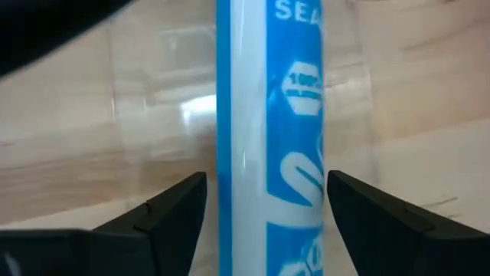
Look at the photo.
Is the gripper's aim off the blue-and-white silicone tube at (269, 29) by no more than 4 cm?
No

